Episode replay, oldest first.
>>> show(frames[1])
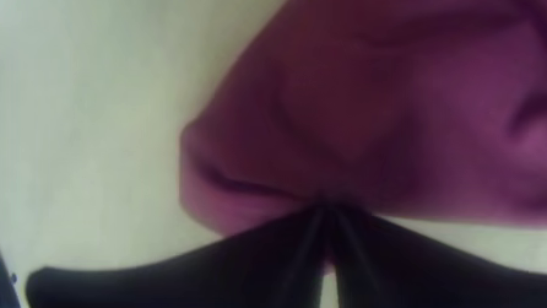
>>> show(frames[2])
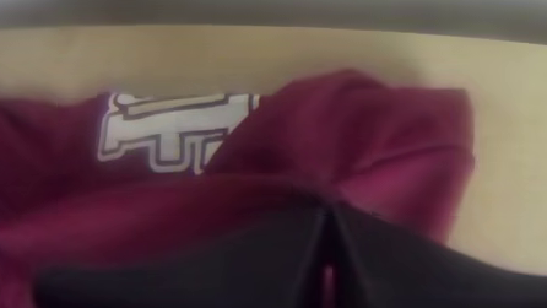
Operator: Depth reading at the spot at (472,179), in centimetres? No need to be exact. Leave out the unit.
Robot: 16
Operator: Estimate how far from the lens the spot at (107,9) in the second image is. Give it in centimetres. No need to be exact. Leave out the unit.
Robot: 47
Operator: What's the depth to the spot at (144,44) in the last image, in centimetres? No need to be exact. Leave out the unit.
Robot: 26
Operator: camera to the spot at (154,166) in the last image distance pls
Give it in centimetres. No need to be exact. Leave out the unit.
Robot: 20
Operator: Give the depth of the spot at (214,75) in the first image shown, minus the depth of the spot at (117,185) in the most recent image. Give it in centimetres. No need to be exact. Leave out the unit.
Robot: -5
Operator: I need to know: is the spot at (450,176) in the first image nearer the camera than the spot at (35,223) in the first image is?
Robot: Yep.
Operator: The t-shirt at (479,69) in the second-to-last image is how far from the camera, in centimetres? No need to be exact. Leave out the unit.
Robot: 10
